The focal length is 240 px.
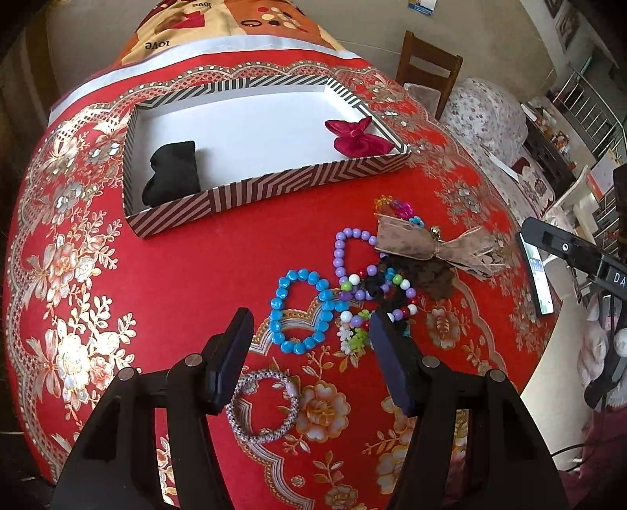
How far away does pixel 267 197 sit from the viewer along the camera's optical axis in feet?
0.781

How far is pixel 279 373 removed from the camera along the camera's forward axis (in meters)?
0.163

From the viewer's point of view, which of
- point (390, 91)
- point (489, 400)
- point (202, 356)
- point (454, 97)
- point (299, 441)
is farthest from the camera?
point (454, 97)

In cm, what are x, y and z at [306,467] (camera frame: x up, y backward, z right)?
(-16.6, -13.6, -0.5)

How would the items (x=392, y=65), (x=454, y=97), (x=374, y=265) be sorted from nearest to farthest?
(x=374, y=265) < (x=392, y=65) < (x=454, y=97)

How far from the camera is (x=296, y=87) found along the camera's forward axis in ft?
1.133

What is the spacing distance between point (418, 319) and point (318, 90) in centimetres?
40.2

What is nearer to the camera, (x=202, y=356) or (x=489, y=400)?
(x=489, y=400)

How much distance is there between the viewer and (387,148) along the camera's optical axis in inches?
10.95

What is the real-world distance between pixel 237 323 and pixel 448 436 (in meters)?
0.092

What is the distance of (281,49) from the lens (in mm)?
355

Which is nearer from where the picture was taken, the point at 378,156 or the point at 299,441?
the point at 299,441

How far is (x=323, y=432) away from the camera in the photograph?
0.153 meters

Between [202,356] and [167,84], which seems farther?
[167,84]

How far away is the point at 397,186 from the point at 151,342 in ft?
1.047

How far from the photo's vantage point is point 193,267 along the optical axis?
0.190 meters

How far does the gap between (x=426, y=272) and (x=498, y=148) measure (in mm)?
1655

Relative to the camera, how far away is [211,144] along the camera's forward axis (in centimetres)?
25.7

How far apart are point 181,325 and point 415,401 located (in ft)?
0.569

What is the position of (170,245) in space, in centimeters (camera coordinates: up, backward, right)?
(0.9, -19.3, -13.0)

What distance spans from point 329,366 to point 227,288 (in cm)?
10.4

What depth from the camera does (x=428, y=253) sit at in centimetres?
20.0

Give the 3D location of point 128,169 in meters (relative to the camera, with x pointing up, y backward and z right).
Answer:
(0.090, -0.190, -0.194)
